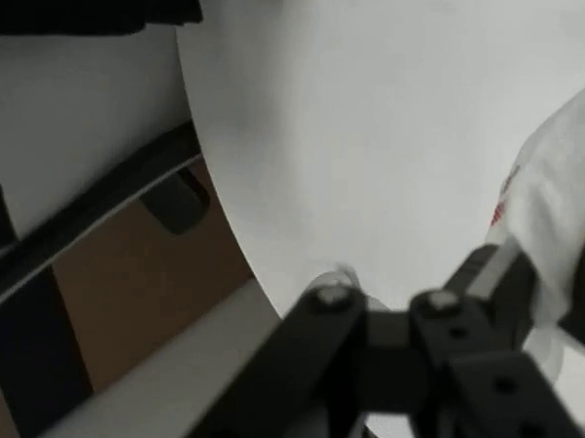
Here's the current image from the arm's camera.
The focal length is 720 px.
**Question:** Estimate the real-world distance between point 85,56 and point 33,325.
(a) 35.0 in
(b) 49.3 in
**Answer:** (a) 35.0 in

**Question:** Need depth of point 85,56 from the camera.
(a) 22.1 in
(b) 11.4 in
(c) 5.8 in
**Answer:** (a) 22.1 in

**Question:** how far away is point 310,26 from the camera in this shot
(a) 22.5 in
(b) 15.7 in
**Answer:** (a) 22.5 in

